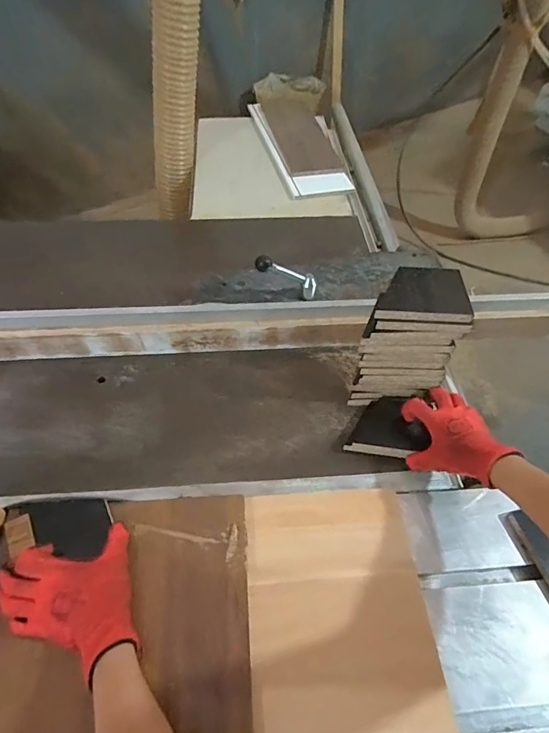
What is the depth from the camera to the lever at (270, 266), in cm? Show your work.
Edge pixels: (258, 256), (315, 292)
Actual span parallel to the image plane: about 12.5 cm
Span in the image = sqrt((315 - 258)^2 + (292 - 256)^2) = 67 px
Focal length: about 430 px
Depth = focal length * actual span / span in the image = 430 * 12.5 / 67 = 80.2 cm
